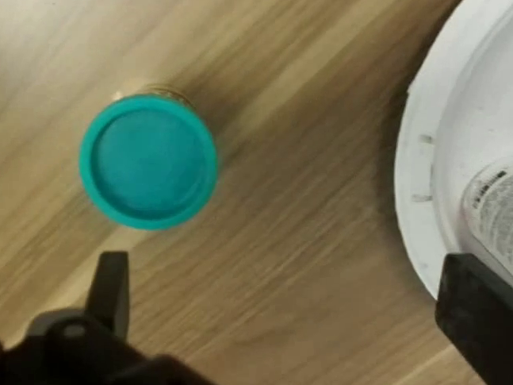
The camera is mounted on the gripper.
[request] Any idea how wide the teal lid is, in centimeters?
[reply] 4.9cm.
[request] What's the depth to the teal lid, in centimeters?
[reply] 21.4cm.
